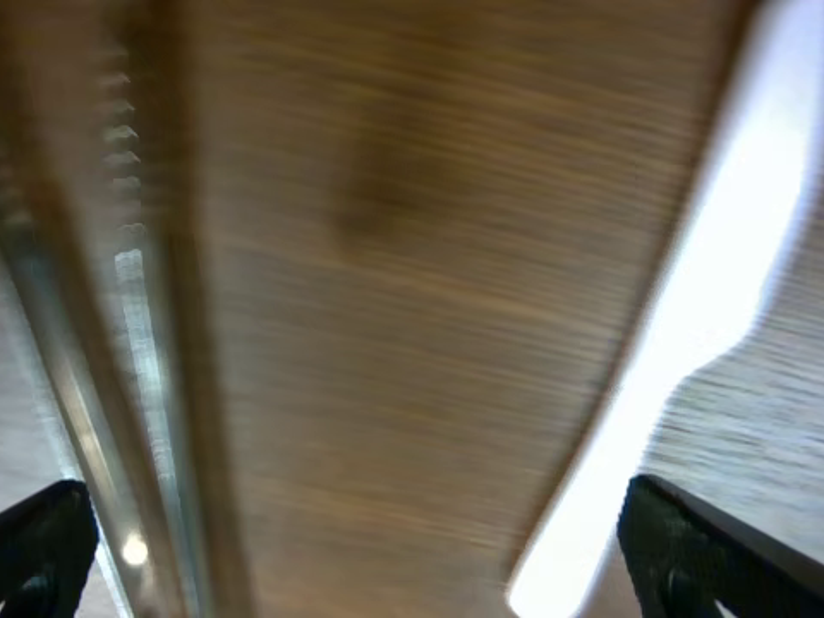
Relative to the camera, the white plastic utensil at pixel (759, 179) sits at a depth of 11.3 centimeters.
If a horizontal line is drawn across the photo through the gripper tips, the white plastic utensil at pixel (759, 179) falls above it.
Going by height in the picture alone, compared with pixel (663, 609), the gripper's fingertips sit higher.
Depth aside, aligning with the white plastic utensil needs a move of 8.2 centimeters to the right and 4.6 centimeters up.
